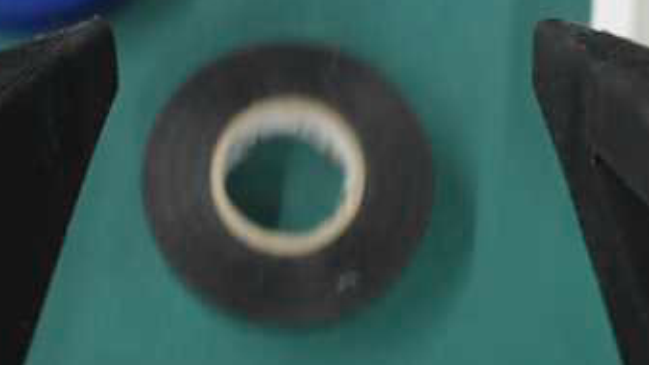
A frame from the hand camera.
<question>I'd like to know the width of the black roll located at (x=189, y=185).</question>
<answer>Something like 69 mm.</answer>
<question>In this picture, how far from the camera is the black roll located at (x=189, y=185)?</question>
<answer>About 295 mm.</answer>
